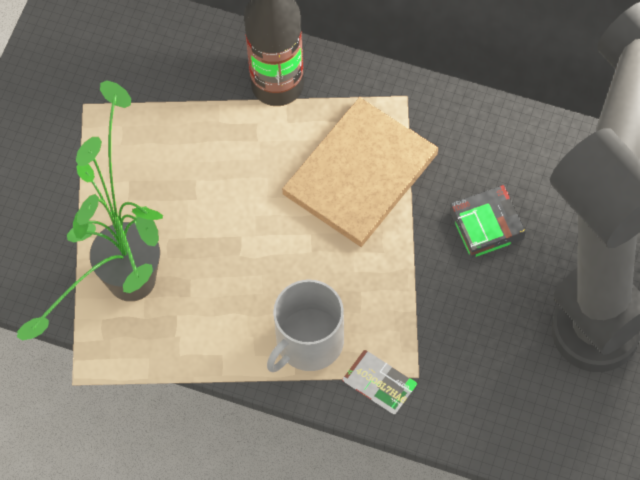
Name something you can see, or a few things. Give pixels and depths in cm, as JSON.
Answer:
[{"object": "mug", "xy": [307, 326], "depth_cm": 260.7}]

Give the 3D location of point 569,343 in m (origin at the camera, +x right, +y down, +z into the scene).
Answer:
(0.330, 0.137, 2.557)

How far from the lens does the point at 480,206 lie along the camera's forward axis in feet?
8.70

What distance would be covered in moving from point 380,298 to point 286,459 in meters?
0.66

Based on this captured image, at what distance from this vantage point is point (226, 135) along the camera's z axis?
8.974ft

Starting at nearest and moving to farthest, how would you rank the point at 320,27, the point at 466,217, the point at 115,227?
the point at 115,227
the point at 466,217
the point at 320,27

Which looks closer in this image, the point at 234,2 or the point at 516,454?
the point at 516,454

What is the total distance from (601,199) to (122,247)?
28.53 inches

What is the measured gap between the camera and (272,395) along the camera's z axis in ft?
8.44

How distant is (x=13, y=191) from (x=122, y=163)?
157 mm

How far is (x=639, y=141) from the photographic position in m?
2.17

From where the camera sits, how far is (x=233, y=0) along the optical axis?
120.60 inches

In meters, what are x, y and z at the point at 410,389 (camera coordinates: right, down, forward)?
(0.120, 0.199, 2.570)

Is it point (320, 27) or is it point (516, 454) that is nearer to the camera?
point (516, 454)

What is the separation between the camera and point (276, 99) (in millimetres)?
2734

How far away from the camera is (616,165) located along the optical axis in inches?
82.38

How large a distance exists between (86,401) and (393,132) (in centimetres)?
84.8

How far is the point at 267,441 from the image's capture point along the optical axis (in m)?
3.21
